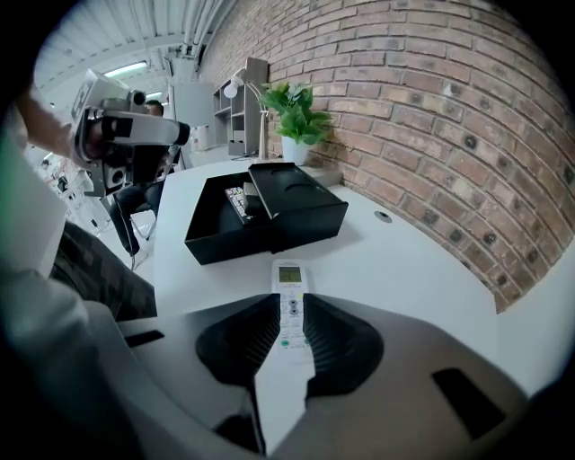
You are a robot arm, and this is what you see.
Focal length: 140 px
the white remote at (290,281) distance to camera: 0.18 m
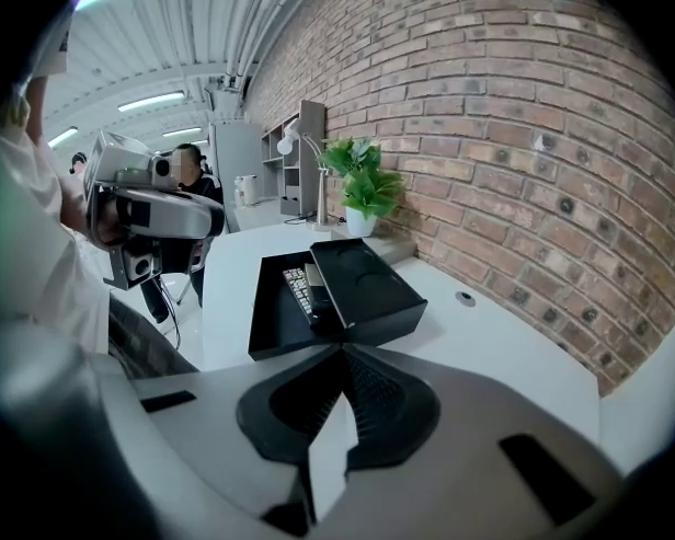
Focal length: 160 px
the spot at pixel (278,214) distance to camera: 0.95 m
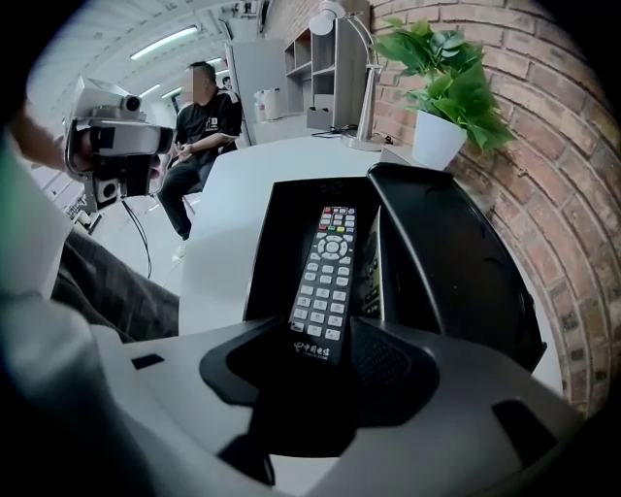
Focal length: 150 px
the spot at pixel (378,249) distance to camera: 0.12 m
